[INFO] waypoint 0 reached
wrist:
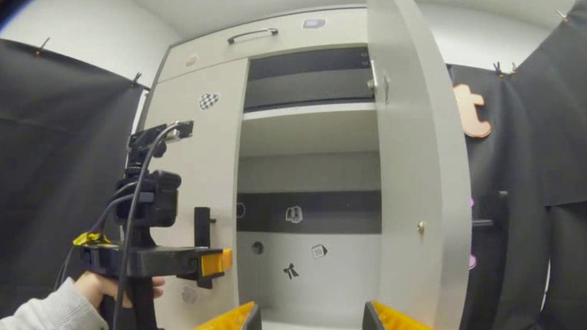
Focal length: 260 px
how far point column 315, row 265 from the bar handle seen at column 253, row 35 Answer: 63.3 centimeters.
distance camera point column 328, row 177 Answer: 63.0 centimeters.
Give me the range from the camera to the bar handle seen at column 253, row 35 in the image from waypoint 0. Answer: 49.2 centimeters.
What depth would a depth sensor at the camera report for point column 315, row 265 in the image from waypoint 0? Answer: 58.0 centimeters.
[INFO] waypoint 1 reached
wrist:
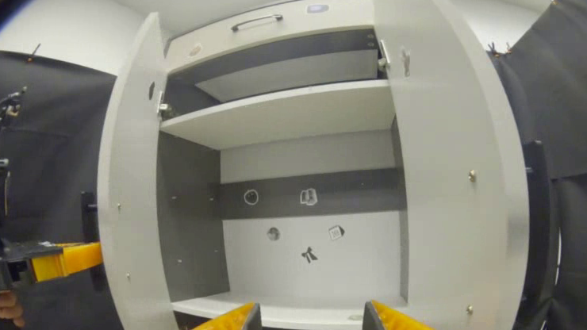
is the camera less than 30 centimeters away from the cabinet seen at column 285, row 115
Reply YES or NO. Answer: NO.
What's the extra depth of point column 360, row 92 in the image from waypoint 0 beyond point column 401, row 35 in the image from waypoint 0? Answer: 45.3 centimeters.
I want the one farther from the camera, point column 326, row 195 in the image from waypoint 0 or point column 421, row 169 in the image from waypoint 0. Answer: Point column 326, row 195 in the image from waypoint 0.
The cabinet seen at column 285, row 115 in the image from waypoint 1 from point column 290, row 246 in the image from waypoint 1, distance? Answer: 37.3 centimeters.
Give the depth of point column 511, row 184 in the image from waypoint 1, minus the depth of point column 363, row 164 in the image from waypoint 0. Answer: -52.7 centimeters.
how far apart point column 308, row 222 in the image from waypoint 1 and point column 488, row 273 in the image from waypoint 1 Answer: 54.8 centimeters.
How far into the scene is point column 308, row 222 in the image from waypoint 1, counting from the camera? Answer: 62.6 centimeters.
